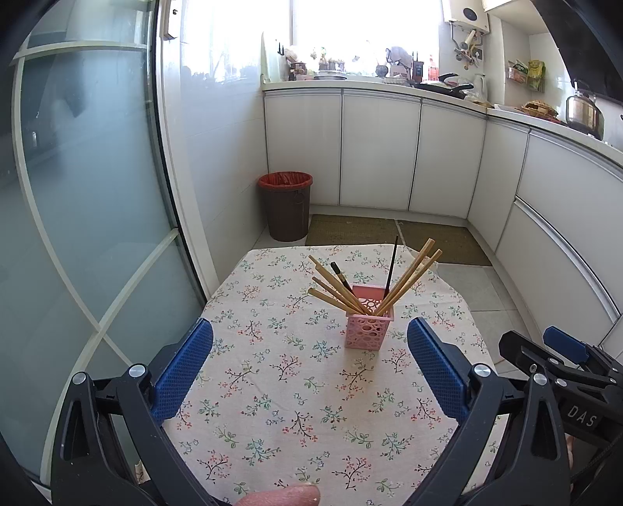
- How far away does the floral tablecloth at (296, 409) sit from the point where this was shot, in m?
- That's 0.327m.
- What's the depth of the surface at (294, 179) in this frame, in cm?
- That's 122.1cm.
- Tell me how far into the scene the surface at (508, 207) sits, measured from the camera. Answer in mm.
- It's roughly 822mm from the lens.
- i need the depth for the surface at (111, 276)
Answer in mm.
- Maybe 260mm.
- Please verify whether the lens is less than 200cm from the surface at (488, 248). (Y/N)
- Y
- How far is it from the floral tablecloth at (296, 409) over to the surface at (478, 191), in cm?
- Just about 139.2cm.
